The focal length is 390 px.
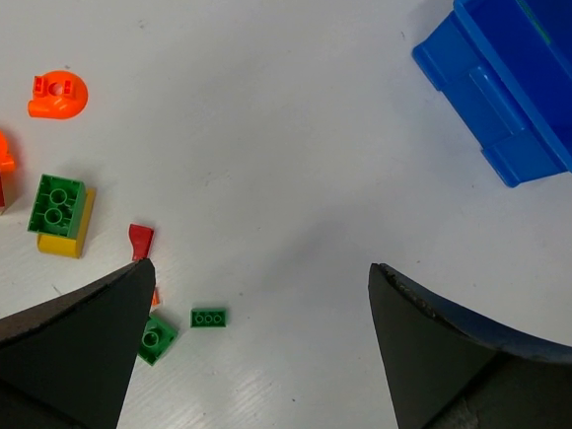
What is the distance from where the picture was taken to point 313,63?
0.41 m

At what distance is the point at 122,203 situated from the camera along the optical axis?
351mm

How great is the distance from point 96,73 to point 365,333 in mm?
361

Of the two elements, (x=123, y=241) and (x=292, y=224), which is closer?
(x=123, y=241)

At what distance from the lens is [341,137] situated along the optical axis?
0.40m

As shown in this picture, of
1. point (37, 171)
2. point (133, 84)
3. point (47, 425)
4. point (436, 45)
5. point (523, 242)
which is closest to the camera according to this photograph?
point (47, 425)

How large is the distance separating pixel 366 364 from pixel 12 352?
0.35 m

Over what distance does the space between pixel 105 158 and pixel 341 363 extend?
0.973 ft

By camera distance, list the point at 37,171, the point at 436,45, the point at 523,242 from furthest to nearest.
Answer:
the point at 523,242 → the point at 436,45 → the point at 37,171

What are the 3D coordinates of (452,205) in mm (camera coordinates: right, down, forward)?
(177, -9, 416)

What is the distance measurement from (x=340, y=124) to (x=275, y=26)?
124mm

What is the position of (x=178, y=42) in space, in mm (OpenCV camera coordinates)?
(-107, -171, 382)

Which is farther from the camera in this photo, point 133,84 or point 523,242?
point 523,242

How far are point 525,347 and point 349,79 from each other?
38.1 centimetres

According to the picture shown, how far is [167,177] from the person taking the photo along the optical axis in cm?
36.2

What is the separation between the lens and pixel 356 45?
42.0cm

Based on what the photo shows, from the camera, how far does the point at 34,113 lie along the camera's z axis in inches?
13.51

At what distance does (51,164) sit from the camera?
344mm

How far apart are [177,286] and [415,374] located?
28.4 cm

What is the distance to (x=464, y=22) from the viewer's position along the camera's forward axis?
13.73 inches

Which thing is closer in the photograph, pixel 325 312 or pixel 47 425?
pixel 47 425

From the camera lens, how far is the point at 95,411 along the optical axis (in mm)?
101

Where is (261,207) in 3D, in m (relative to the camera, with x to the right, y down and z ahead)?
(-0.024, -0.007, 0.376)
